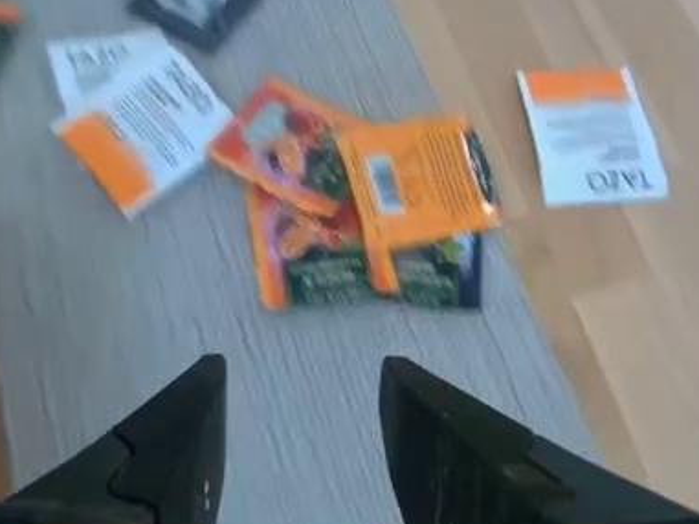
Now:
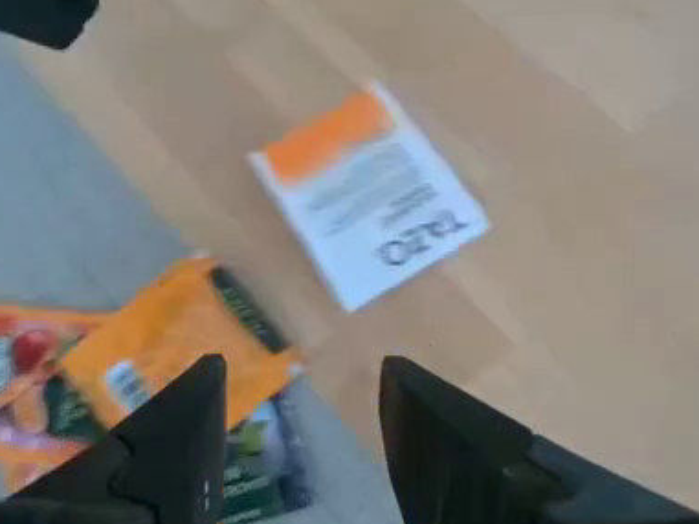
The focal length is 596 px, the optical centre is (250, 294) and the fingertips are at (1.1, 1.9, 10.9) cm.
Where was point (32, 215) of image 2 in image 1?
[328, 35]
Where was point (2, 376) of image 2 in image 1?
[275, 129]
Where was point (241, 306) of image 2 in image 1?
[477, 162]
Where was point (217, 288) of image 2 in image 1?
[466, 143]
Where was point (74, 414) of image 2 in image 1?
[328, 178]
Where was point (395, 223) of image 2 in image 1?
[606, 161]
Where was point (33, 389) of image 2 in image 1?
[299, 147]
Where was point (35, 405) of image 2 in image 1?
[298, 158]
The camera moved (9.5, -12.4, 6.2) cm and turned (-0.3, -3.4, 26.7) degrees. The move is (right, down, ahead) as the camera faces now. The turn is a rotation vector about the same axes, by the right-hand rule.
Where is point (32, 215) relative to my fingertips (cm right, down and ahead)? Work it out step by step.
Same point in image 1: (328, 35)
Lens distortion: small
Without the rotation = (328, 35) rotated by (0.3, 3.4, -26.7) degrees = (236, 15)
Disparity in x = 236 - 32 = 204 px
Pixels from centre = 236 - 250 = -14 px
Depth = (focal length * move right - pixels from centre * move ahead) / disparity = (596 * 9.5 - (-14) * 6.2) / 204 = (5662 - (-86.8)) / 204 = 5748.8 / 204 = 28.2 cm
Right of the camera = (x - centre x) * depth / focal length = (32 - 250) * 28.2 / 596 = -10.3 cm
Down from the camera = (y - centre y) * depth / focal length = (215 - 294) * 28.2 / 596 = -3.7 cm
From the fingertips = (right, down, depth) - fingertips = (-10.3, -3.7, 28.2) - (1.1, 1.9, 10.9) = (-11.4, -5.6, 17.3) cm
Between the fingers? no
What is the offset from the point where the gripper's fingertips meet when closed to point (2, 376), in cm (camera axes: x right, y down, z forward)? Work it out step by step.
Same point in image 1: (275, 129)
Lens distortion: small
Without the rotation = (275, 129) rotated by (0.3, 3.4, -26.7) degrees = (232, 124)
Disparity in y = 124 - 376 = -252 px
Pixels from centre = 124 - 294 = -170 px
Depth = (focal length * move down - pixels from centre * move ahead) / disparity = (596 * (-12.4) - (-170) * 6.2) / (-252) = (-7390.4 - (-1054)) / (-252) = -6336.4 / (-252) = 25.1 cm
Right of the camera = (x - centre x) * depth / focal length = (2 - 250) * 25.1 / 596 = -10.4 cm
Down from the camera = (y - centre y) * depth / focal length = (376 - 294) * 25.1 / 596 = 3.5 cm
From the fingertips = (right, down, depth) - fingertips = (-10.4, 3.5, 25.1) - (1.1, 1.9, 10.9) = (-11.5, 1.6, 14.2) cm
Between the fingers? no
